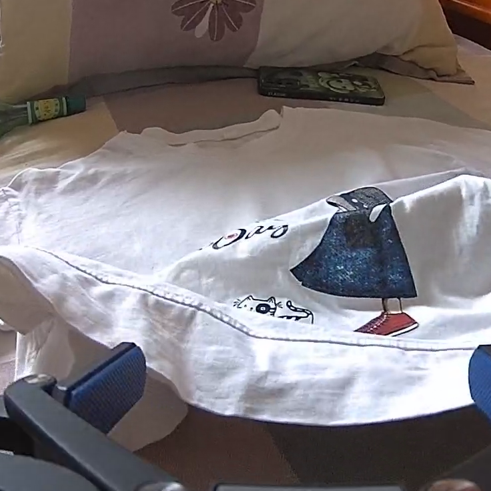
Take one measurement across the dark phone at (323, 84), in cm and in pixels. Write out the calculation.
Physical size ≈ 16.5 cm
Opposite edges: (257, 79), (382, 89)
Apparent size = sqrt((382 - 257)^2 + (89 - 79)^2) = 125 px
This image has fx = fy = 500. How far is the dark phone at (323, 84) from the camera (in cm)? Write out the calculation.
Depth = focal length * physical size / apparent size = 500 * 16.5 / 125 = 66.0 cm
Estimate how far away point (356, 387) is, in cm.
21.1
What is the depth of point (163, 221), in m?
0.376
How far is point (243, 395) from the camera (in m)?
0.196
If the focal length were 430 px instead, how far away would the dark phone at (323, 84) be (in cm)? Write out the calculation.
Depth = focal length * physical size / apparent size = 430 * 16.5 / 125 = 56.8 cm
